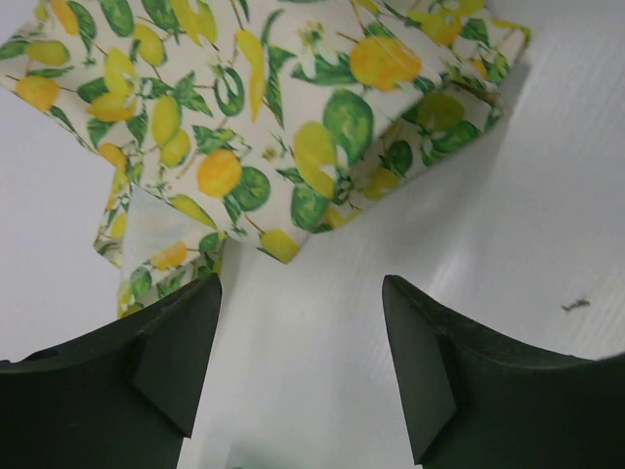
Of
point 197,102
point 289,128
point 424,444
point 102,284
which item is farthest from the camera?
point 102,284

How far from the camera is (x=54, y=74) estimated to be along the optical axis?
0.199m

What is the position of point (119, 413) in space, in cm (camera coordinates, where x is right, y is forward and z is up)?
(-4.0, 7.7, -3.5)

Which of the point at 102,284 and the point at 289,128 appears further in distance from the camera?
the point at 102,284

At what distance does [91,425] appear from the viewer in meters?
0.067

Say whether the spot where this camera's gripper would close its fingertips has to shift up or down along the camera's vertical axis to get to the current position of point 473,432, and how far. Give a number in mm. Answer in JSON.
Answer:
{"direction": "down", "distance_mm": 19}

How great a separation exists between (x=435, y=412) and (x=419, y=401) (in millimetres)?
14

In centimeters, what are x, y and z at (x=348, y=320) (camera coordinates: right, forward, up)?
(2.2, 25.1, -5.3)

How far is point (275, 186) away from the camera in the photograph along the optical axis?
0.160m

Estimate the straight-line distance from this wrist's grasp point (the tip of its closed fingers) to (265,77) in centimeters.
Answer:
8.3

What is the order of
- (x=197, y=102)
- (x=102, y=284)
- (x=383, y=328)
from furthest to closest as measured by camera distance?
(x=102, y=284) → (x=383, y=328) → (x=197, y=102)

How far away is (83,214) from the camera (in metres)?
0.386

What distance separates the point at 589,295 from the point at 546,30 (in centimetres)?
13.0

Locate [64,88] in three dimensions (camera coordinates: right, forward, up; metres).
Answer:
(-0.131, 0.198, 0.079)

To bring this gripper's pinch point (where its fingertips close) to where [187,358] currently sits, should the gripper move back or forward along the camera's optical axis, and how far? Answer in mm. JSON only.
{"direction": "back", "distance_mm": 34}

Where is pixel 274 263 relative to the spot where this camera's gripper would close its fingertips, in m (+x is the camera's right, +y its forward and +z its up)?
(-0.023, 0.125, -0.001)

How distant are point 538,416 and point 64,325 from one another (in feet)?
1.614

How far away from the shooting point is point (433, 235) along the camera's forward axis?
8.57 inches

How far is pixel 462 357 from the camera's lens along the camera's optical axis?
0.073m

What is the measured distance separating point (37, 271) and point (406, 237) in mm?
438

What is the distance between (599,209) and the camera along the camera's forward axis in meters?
0.179

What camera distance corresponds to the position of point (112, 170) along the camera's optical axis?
356 mm

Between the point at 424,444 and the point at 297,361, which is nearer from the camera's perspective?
the point at 424,444

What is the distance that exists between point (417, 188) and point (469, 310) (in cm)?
7.4

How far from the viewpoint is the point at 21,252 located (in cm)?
45.6

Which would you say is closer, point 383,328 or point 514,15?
point 514,15

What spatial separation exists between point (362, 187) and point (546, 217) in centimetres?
9.9
